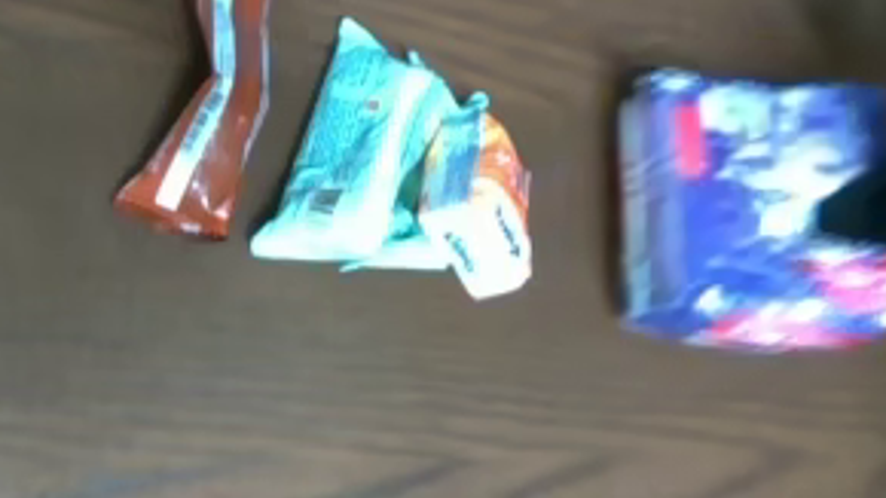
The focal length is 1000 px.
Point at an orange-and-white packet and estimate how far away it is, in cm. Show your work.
Pixel: (475, 175)
Opposite edges: (423, 197), (527, 197)
Apparent size = 527 - 423 = 104 px
Real size ≈ 4.7 cm
Depth = focal length × real size / apparent size = 1000 × 4.7 / 104 = 45.2 cm
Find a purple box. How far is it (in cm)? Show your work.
Pixel: (740, 151)
Opposite edges: (776, 87), (776, 349)
Apparent size = 349 - 87 = 262 px
Real size ≈ 13.0 cm
Depth = focal length × real size / apparent size = 1000 × 13.0 / 262 = 49.6 cm
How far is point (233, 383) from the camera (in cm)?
43.3
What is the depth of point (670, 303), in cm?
45.9
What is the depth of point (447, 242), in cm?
42.8
